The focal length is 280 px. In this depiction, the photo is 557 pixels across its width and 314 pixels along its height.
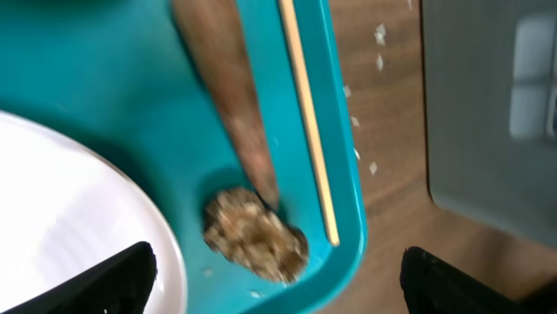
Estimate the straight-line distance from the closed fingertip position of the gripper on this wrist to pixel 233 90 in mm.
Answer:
75

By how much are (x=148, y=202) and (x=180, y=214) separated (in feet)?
0.070

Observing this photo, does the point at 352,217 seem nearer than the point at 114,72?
No

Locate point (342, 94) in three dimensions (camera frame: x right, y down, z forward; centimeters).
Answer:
(3.5, -3.5, 15.7)

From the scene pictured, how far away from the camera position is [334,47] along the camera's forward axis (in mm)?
149

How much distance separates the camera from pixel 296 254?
15.9cm

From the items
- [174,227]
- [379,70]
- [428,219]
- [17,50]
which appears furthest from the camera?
[428,219]

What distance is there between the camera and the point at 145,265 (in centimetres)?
9.0

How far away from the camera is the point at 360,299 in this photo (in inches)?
8.97

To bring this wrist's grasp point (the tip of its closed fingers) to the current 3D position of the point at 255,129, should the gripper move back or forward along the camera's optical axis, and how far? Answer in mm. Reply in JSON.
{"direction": "forward", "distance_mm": 45}

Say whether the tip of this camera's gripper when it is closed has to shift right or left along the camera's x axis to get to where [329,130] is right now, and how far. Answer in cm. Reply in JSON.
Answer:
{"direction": "right", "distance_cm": 3.0}

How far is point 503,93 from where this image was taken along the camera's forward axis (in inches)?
6.01

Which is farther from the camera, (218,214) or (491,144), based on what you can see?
(491,144)

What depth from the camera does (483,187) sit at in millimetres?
181

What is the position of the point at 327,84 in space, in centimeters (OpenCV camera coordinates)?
(2.7, -4.0, 15.5)

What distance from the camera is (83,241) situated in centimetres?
13.9

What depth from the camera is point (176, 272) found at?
149 mm

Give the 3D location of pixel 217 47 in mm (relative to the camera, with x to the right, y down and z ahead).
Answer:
(-26, -46, 119)

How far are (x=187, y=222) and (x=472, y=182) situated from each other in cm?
18.3

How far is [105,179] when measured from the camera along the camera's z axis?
134 millimetres

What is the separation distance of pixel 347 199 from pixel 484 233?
0.574ft

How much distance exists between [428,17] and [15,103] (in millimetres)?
224

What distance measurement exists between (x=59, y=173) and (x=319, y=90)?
0.439 feet

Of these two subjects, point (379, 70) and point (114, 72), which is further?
point (379, 70)

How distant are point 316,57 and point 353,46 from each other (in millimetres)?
33

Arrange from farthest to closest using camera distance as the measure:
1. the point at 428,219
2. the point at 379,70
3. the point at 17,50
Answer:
the point at 428,219 > the point at 379,70 > the point at 17,50

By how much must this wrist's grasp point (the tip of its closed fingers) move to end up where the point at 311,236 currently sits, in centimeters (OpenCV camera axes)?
(2.3, 2.0, 9.7)
